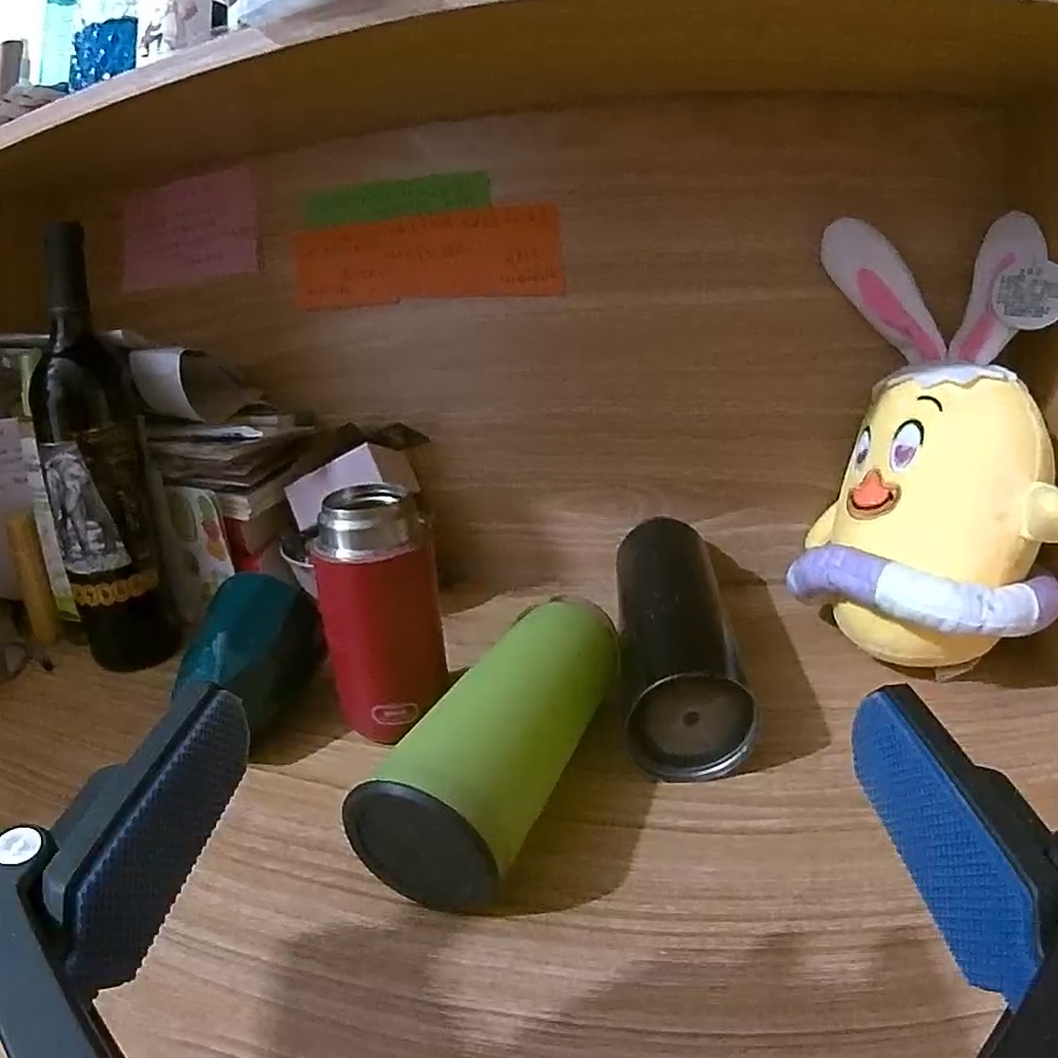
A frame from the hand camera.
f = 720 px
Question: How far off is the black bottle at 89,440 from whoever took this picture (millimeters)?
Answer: 380 mm

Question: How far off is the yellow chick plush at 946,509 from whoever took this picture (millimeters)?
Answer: 334 mm

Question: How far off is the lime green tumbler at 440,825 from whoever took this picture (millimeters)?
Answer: 235 mm

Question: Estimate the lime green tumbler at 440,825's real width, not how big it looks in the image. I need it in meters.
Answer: 0.062 m

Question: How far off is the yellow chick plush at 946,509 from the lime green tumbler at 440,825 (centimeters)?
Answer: 28.6 cm

